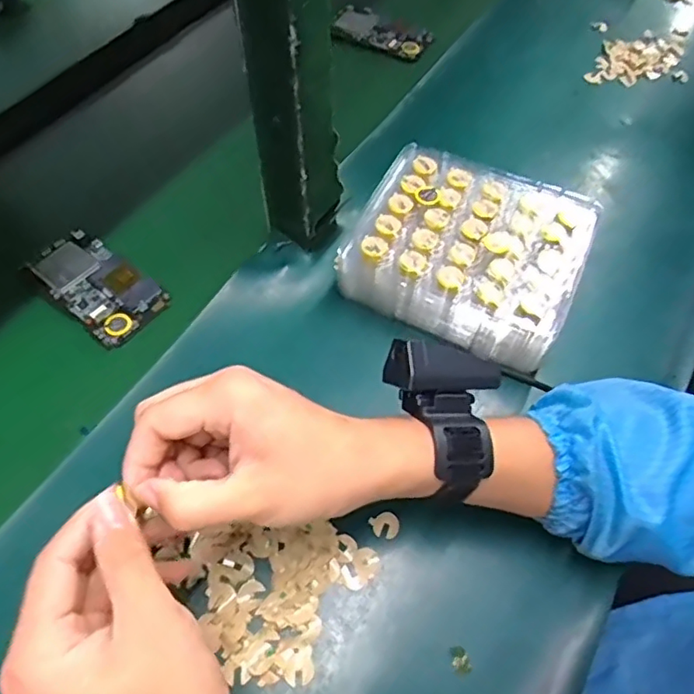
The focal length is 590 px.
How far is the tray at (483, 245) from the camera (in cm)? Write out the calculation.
Opposite edges: (361, 213), (575, 292)
Physical size ≈ 19.6 cm
Size in the image = √((575 − 361)² + (292 − 213)²) = 228 px
Depth = focal length × physical size ÷ size in the image = 590 × 19.6 ÷ 228 = 50.7 cm
